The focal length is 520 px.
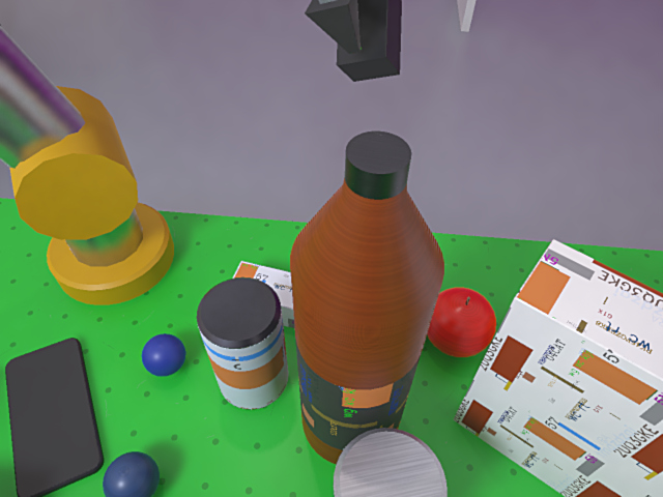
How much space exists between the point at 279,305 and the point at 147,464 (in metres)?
0.16

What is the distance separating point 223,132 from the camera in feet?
6.25

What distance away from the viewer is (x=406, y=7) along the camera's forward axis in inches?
99.91

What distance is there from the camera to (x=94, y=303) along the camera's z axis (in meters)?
0.54

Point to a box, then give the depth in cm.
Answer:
(375, 41), 49.6 cm

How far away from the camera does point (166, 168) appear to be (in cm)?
177.5

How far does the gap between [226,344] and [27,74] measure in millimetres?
253

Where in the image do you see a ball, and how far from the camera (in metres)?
(164,354), 0.473 metres

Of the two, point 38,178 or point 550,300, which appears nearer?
point 550,300

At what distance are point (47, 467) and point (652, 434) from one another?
1.498 ft

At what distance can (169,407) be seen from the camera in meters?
0.48

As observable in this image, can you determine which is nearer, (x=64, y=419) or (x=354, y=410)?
(x=354, y=410)

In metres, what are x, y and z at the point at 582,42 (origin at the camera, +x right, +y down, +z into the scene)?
(1.132, -0.927, 2.347)

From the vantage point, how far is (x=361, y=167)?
0.753 feet

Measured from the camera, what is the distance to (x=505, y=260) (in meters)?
0.60

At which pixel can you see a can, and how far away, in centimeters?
[244,341], 38.8 centimeters

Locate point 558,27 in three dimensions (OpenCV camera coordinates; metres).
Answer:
(1.063, -1.034, 2.435)

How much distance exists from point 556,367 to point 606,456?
0.09 meters

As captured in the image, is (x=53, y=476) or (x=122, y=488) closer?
(x=122, y=488)

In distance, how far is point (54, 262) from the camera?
0.54 metres
